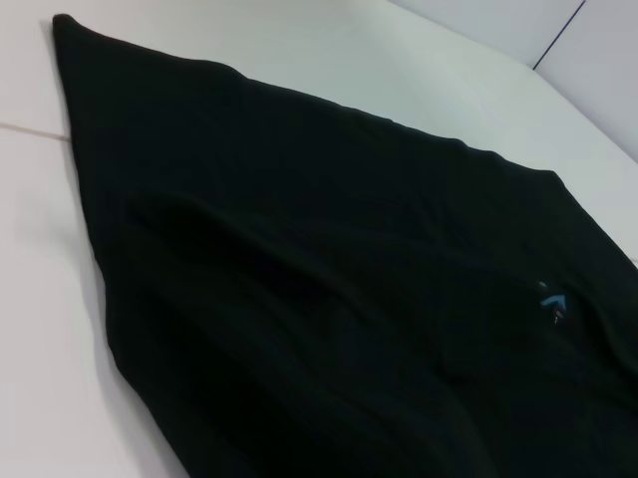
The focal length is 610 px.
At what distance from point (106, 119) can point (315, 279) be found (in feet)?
0.467

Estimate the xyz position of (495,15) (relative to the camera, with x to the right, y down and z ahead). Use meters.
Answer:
(0.305, -0.379, 1.019)

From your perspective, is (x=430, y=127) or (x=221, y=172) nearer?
(x=221, y=172)

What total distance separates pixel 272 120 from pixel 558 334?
240 millimetres

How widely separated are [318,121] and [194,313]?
0.855 feet

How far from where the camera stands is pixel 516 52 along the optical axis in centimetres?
108.6

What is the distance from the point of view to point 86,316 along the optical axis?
230mm

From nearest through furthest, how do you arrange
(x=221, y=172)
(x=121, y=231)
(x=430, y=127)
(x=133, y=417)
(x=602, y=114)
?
(x=133, y=417) → (x=121, y=231) → (x=221, y=172) → (x=430, y=127) → (x=602, y=114)

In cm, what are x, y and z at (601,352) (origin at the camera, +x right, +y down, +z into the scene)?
(19.4, 7.4, 41.2)

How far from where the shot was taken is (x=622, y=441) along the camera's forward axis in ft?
1.115

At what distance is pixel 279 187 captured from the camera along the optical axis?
14.35 inches

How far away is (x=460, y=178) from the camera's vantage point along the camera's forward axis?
520 mm

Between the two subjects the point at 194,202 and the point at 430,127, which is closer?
the point at 194,202

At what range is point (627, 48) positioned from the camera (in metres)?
0.987

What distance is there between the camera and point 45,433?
0.621ft

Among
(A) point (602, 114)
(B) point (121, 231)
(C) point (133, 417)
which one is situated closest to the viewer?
(C) point (133, 417)

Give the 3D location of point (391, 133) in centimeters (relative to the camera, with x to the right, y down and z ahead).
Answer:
(6.8, -9.4, 52.3)

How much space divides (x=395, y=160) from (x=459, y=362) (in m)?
0.210

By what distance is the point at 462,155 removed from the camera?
56.4cm

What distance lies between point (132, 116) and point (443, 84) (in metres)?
0.496

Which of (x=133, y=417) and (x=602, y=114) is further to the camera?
(x=602, y=114)

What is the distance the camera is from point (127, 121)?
334 mm

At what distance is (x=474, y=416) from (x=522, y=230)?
0.821ft
